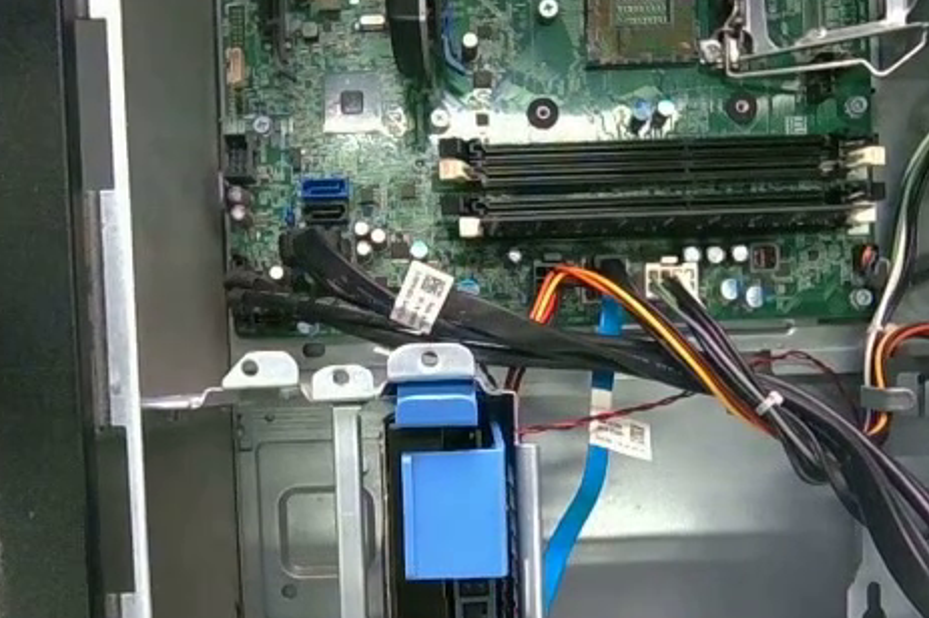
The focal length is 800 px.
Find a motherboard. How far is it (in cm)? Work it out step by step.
Position in the image: (486, 95)
Opposite edges: (223, 116), (871, 116)
Span in pixels = 871 - 223 = 648 px
Physical span ≈ 24.6 cm
Depth = focal length · physical span / span in pixels = 800 · 24.6 / 648 = 30.4 cm
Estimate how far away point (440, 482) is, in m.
0.162
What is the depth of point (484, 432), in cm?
16.9
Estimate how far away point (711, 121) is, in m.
0.301
